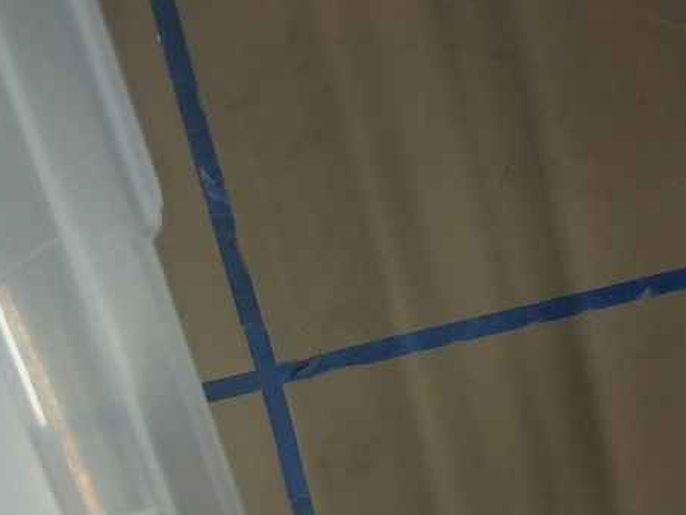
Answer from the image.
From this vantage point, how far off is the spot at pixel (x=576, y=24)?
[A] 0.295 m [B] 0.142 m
A
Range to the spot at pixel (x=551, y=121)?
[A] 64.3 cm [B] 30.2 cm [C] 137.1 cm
B
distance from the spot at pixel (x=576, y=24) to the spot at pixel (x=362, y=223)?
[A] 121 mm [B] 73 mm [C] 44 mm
A
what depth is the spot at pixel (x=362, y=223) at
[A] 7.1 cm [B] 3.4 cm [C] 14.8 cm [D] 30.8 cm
D
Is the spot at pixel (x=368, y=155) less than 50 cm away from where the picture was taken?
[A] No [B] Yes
B
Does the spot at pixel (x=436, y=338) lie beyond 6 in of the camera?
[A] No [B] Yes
B
